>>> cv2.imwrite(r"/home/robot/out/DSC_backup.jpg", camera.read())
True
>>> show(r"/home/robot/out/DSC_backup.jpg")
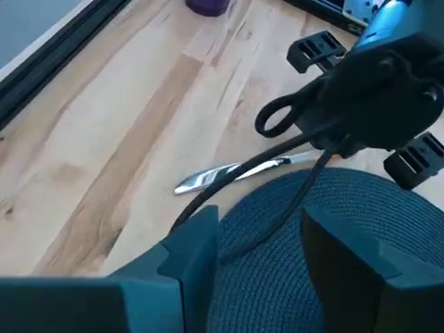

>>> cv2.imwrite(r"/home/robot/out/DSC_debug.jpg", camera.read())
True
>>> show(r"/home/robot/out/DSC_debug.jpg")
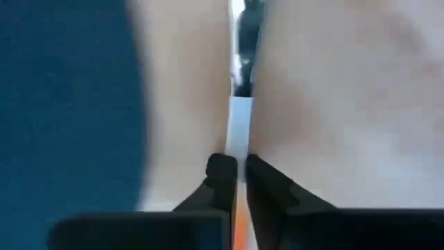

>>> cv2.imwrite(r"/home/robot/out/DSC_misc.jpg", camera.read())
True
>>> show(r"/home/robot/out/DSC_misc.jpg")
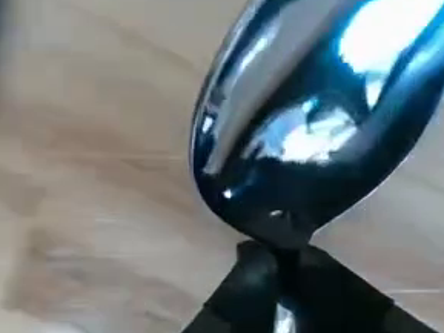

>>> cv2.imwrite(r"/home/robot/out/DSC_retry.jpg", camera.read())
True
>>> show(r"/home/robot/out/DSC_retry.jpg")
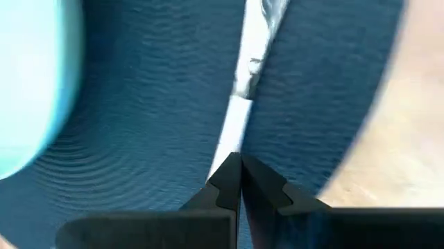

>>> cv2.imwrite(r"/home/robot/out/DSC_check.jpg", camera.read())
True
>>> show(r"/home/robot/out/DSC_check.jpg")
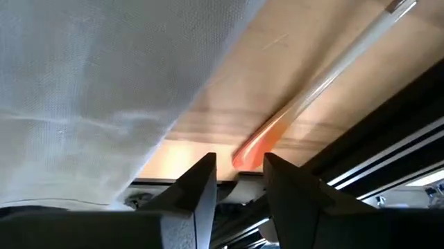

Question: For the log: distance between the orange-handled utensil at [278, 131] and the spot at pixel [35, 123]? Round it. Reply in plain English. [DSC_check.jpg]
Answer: 11 cm or so.

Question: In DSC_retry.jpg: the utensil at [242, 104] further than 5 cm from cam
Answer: Yep.

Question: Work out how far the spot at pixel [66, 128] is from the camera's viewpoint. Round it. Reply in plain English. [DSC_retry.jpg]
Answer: Somewhere near 15 cm.

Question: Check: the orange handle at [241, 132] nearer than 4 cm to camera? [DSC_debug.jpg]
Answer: Nope.

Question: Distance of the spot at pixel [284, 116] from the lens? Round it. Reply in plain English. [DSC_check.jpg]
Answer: It's roughly 11 cm from the lens.

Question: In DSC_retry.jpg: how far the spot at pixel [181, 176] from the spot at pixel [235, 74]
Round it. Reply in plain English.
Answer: Straight line: 7 cm.

